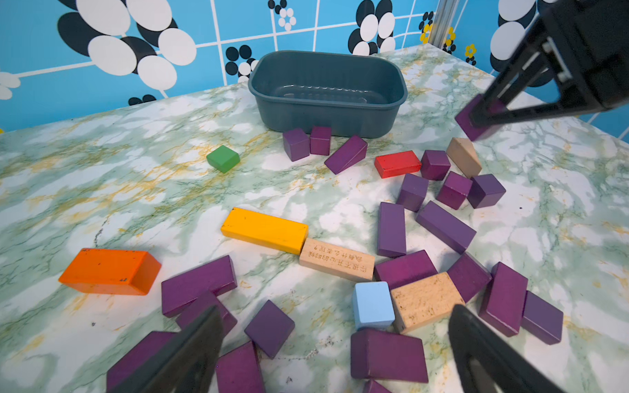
Input: What is the distance between the camera and the spot at pixel [220, 253]?
Output: 10.2 inches.
Input: What is the distance between the camera and the spot at pixel [132, 135]?
Output: 14.8 inches.
Input: What is the distance between the camera and the spot at pixel [564, 80]?
Output: 5.1 inches.
Input: What is the distance between the camera and the spot at pixel [470, 377]?
Output: 3.2 inches.
Input: What is the distance between the camera and the spot at pixel [533, 33]?
Output: 5.3 inches.
Input: What is the distance between the camera and the spot at pixel [201, 363]?
Output: 3.5 inches.
Input: Depth estimate for the spot at pixel [168, 43], please.
Output: 15.8 inches.
Input: How far is the spot at pixel [470, 377] to the spot at pixel [201, 363]?
Output: 3.8 inches.
